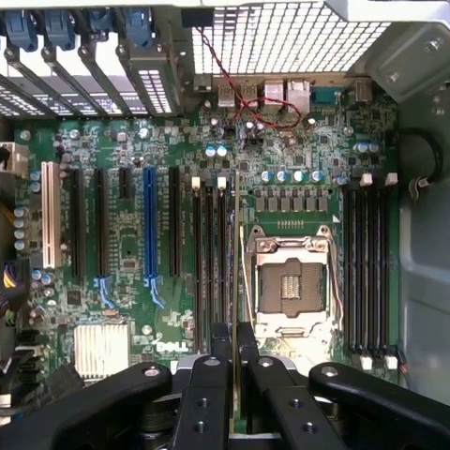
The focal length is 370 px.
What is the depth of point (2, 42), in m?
0.196
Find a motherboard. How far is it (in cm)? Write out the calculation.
Location: (161, 229)
Endpoints: (15, 234), (397, 234)
Size in the image = 397 - 15 = 382 px
Real size: about 31.5 cm
Depth = focal length * real size / size in the image = 370 * 31.5 / 382 = 30.5 cm
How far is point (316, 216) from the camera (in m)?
0.306
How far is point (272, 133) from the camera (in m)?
0.306
